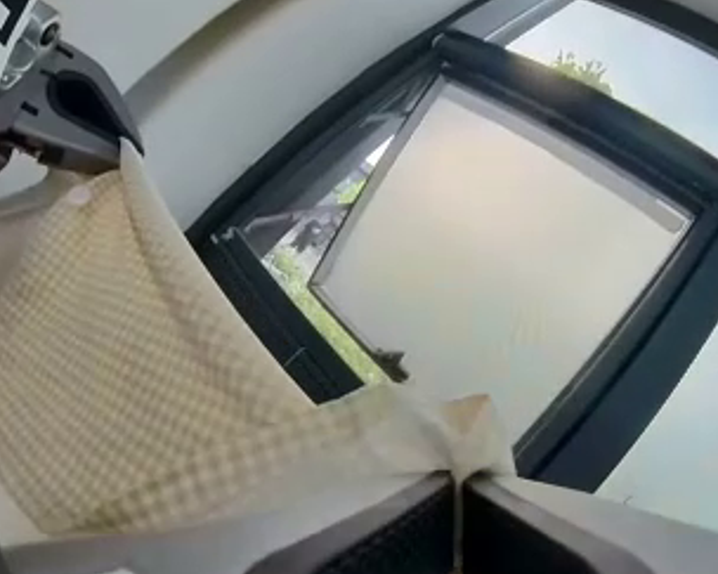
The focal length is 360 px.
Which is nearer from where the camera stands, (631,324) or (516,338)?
(631,324)

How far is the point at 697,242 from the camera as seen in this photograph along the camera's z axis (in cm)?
43.6

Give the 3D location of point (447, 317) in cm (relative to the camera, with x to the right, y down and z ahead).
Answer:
(18.7, 6.6, 74.9)

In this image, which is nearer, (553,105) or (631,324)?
(631,324)

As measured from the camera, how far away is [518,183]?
75.1 cm

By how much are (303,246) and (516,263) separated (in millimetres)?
591

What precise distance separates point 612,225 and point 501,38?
2.375ft

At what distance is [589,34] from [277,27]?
3.004 feet

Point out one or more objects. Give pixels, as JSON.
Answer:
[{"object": "fabric", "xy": [166, 390]}]

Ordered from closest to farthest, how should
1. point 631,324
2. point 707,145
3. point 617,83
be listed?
point 631,324 → point 707,145 → point 617,83

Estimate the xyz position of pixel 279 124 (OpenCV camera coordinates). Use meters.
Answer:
(-0.197, -0.378, 0.828)

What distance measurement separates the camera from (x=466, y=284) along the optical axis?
2.452ft

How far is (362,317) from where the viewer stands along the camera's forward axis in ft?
2.858

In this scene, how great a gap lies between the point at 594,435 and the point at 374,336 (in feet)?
1.757

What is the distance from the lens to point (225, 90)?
70.4 centimetres

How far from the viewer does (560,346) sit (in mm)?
612

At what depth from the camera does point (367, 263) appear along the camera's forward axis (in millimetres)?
903

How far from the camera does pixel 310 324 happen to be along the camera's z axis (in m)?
0.670
